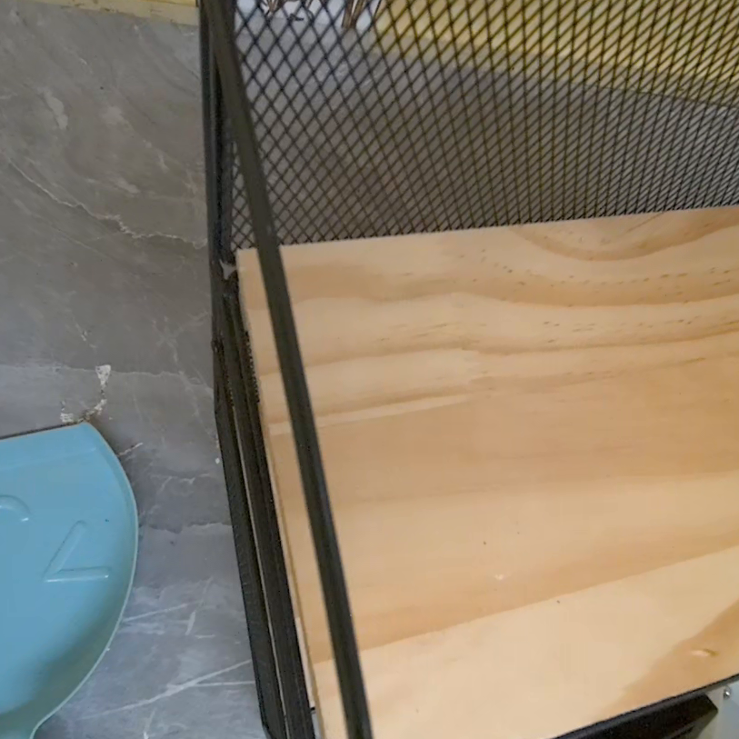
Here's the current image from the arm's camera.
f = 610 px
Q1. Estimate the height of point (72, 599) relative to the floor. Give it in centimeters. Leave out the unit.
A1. 0.0

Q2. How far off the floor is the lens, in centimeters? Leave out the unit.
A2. 33.2

